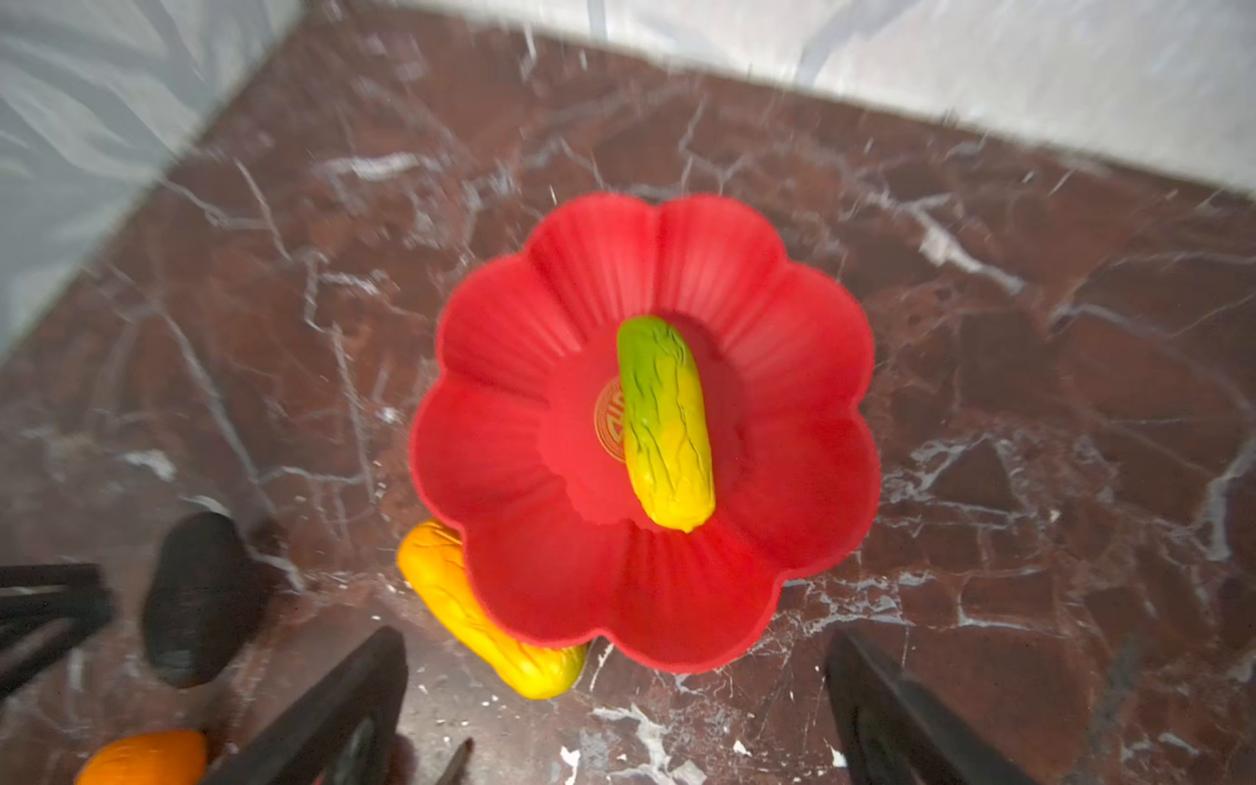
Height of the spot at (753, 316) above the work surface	2.3 centimetres
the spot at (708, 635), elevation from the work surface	4.5 centimetres
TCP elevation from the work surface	17.4 centimetres
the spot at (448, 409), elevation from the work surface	4.3 centimetres
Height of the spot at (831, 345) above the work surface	4.3 centimetres
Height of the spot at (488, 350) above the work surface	3.2 centimetres
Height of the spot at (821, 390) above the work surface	3.7 centimetres
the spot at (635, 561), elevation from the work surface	1.5 centimetres
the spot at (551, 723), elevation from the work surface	0.0 centimetres
